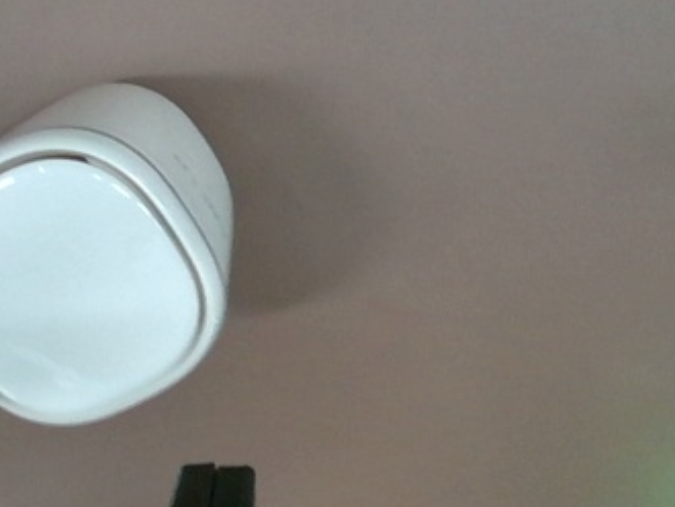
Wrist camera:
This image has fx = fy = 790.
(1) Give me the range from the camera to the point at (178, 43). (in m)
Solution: about 0.415 meters
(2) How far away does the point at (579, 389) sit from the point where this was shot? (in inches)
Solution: about 20.5 inches
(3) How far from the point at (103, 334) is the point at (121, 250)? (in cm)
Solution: about 4.0 centimeters
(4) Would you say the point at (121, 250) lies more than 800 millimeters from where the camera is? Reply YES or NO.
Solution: NO
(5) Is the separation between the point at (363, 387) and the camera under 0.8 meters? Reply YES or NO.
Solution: YES
